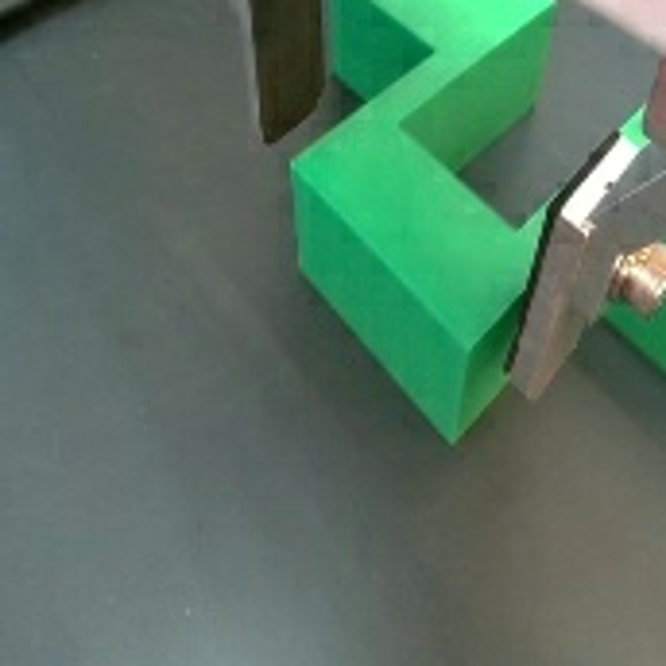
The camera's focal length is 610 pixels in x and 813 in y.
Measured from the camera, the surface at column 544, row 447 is 148 mm away.
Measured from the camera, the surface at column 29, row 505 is 146 mm away.
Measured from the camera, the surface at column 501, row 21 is 183 mm away.
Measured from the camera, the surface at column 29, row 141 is 209 mm away.
